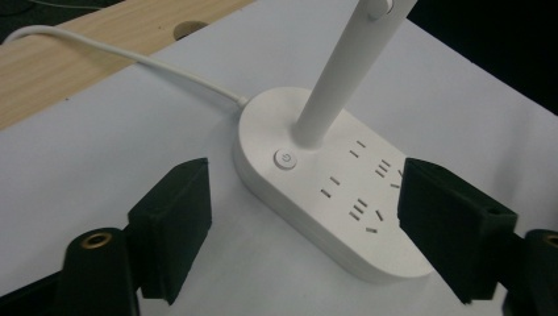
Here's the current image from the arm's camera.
Distance of the spot at pixel [41, 127] from the lens? (in cm)
About 19.9 centimeters.
Can you see a round power button? Yes or no?
Yes.
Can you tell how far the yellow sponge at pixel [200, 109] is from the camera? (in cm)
I don't see a yellow sponge.
